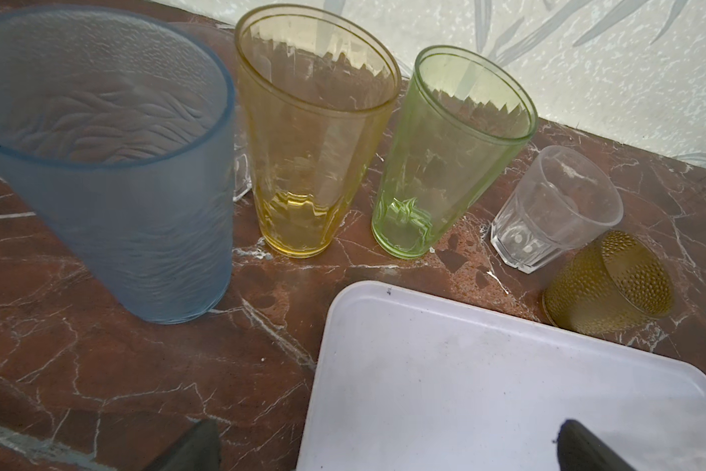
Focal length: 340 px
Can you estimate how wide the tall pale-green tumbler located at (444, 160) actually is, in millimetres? 71 millimetres
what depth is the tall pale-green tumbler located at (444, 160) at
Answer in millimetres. 201 millimetres
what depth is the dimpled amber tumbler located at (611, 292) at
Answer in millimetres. 252 millimetres
